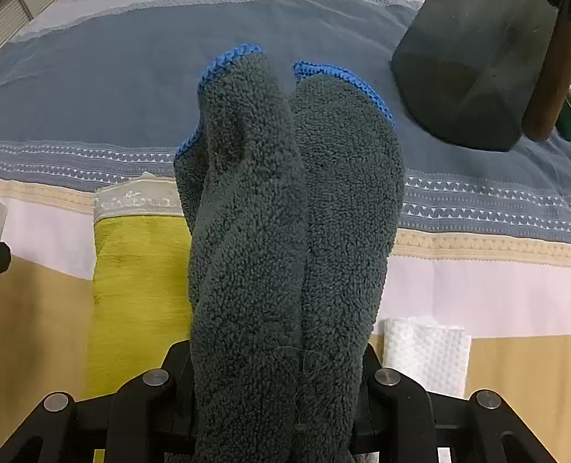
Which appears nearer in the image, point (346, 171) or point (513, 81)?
point (346, 171)

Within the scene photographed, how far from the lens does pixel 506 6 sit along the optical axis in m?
0.156

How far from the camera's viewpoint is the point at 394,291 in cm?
21.2

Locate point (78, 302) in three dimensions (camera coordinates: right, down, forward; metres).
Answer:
(-0.154, 0.054, 0.220)

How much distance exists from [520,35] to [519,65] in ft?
0.074

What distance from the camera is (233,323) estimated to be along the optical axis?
0.208ft

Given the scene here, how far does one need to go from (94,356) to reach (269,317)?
0.582 feet

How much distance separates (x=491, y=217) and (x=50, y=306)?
13.69 inches

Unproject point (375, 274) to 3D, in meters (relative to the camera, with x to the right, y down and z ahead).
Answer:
(0.020, 0.010, 0.075)

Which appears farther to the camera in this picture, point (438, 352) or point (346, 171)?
point (438, 352)

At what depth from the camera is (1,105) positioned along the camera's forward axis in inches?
13.99

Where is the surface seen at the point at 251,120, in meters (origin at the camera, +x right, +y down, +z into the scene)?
(-0.007, -0.024, 0.071)

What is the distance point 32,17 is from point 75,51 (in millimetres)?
1172

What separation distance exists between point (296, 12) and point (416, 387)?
0.438 metres

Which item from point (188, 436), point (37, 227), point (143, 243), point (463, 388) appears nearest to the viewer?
point (188, 436)

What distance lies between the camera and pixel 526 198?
23.7 centimetres

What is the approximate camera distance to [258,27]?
1.188ft

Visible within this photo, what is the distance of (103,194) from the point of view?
8.68 inches

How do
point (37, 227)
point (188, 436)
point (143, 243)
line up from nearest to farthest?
point (188, 436), point (143, 243), point (37, 227)

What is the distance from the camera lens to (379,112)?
86mm

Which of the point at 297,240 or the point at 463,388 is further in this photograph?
the point at 463,388

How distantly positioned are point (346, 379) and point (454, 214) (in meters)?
0.207

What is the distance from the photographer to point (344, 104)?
8.3 centimetres
